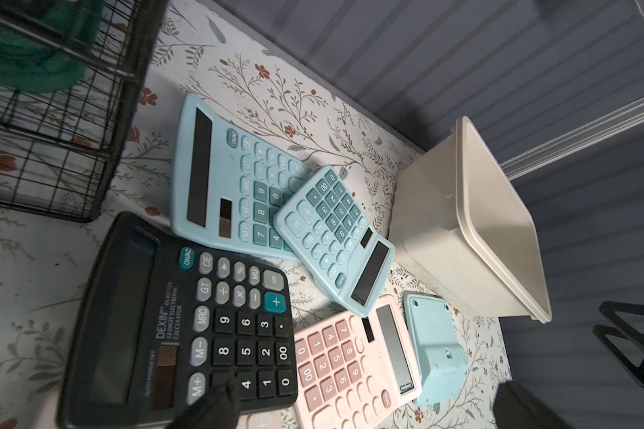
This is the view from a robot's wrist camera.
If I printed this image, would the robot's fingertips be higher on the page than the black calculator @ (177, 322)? No.
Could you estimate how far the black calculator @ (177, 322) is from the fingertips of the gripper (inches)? Approximately 6.1 inches.
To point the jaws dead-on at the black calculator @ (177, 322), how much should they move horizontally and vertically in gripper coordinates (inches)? 5.0 inches to the left, then 1.6 inches down.
